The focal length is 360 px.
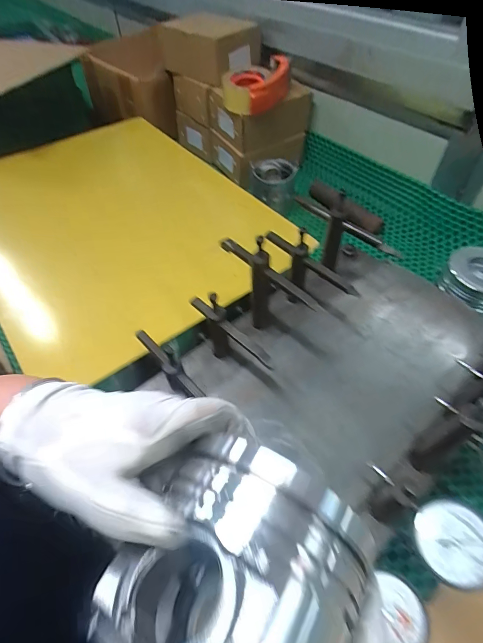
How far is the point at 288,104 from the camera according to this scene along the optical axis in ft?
2.662

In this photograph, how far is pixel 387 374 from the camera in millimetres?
405

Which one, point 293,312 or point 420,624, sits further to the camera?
point 293,312

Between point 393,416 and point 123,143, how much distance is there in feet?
2.603

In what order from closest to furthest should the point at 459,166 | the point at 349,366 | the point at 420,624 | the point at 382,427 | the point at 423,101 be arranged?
the point at 420,624
the point at 382,427
the point at 349,366
the point at 459,166
the point at 423,101

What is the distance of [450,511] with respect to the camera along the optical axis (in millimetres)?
257

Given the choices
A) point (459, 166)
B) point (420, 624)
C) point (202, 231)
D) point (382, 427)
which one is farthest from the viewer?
point (202, 231)

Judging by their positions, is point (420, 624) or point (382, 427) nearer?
point (420, 624)

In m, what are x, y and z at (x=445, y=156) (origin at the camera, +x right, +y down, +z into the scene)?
(0.417, -0.338, 0.728)

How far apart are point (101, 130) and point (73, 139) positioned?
0.229ft

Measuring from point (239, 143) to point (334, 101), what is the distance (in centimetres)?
24.1

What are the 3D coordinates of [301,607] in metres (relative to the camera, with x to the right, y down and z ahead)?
(0.027, 0.128, 0.159)

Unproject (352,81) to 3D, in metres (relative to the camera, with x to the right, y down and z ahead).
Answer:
(0.247, -0.532, 0.788)

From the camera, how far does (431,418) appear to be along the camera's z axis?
1.207 feet

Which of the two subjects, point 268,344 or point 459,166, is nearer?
point 268,344

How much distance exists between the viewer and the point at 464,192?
72.7cm

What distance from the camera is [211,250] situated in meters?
1.110

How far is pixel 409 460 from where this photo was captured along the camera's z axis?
34.8 cm

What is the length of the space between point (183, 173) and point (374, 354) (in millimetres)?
699

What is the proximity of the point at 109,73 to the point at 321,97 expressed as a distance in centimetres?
48.6

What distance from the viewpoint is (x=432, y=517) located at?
259mm

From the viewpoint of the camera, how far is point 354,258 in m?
0.531

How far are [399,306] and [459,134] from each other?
1.517 feet
